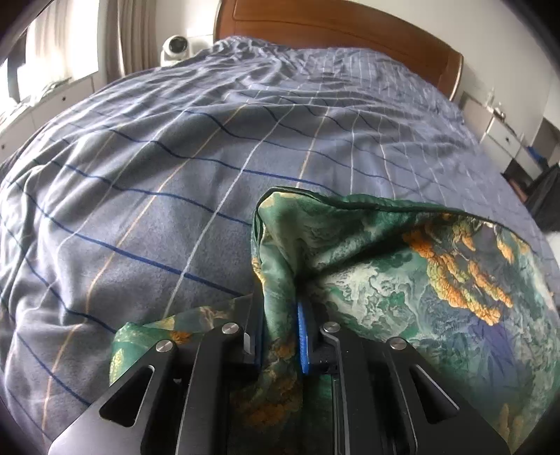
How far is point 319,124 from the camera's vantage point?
230 mm

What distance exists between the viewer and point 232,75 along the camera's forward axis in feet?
1.502

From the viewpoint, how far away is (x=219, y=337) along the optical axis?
0.068m

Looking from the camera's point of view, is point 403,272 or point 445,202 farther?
point 445,202

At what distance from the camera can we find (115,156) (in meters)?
0.134

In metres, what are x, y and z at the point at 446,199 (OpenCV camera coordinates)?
(0.218, -0.043, 0.217)

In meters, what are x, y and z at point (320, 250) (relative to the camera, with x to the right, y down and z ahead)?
(0.022, 0.010, 0.114)

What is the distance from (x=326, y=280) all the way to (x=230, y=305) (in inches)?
2.07

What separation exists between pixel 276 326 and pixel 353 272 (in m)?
0.054

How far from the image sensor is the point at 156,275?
101 mm

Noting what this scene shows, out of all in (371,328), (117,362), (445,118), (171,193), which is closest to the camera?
(117,362)

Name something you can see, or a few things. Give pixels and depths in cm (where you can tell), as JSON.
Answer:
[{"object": "nightstand", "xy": [201, 44]}, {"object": "blue-grey checked blanket", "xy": [181, 168], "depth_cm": 14.8}]

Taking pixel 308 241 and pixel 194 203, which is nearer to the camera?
pixel 308 241

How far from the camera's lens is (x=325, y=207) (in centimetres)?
10.5

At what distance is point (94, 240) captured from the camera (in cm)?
10.1

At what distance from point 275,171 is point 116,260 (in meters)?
0.134

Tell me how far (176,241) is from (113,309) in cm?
5.5

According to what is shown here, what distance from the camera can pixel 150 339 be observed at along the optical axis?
0.072m
